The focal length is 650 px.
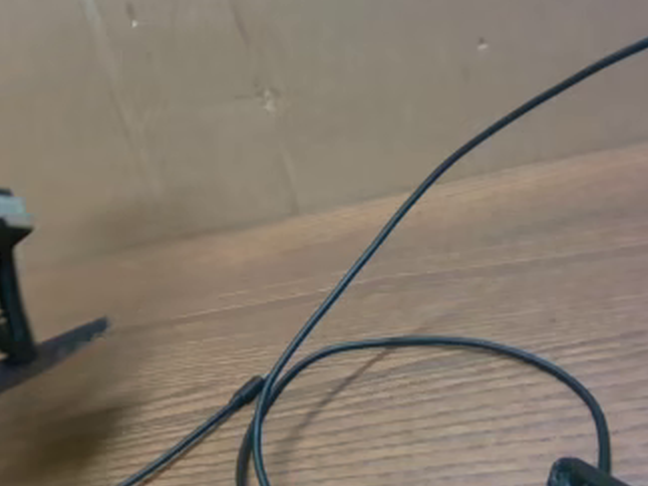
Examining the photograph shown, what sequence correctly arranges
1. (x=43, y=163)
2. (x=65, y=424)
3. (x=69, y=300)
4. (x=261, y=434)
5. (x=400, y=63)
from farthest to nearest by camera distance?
(x=43, y=163)
(x=69, y=300)
(x=400, y=63)
(x=65, y=424)
(x=261, y=434)

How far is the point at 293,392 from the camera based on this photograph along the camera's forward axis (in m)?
0.410

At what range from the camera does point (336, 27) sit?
574mm

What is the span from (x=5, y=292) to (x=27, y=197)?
39.8 centimetres

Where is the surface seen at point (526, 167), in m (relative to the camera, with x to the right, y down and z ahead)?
(0.174, -0.066, 0.601)

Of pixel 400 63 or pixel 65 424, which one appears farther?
pixel 400 63

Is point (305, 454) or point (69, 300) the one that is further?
point (69, 300)

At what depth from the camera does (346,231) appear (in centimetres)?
58.6

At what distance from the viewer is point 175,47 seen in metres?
0.596

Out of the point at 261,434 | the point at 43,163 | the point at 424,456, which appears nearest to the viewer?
the point at 424,456

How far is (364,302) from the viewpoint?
47.9 cm

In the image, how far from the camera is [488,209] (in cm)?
55.3

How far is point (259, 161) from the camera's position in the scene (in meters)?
0.638

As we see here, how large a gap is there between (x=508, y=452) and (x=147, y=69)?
0.466 meters

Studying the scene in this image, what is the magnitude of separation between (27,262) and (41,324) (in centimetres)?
16.4

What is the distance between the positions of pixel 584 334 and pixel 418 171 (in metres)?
0.269

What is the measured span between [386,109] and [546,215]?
0.171 metres

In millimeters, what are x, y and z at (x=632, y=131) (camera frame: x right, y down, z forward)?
(255, -93, 587)

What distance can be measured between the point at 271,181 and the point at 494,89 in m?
0.217

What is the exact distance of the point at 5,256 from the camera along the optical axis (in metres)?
0.335

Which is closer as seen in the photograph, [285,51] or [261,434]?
[261,434]

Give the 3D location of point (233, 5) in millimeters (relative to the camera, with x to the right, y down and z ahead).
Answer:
(-81, -211, 574)

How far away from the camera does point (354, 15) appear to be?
0.568m
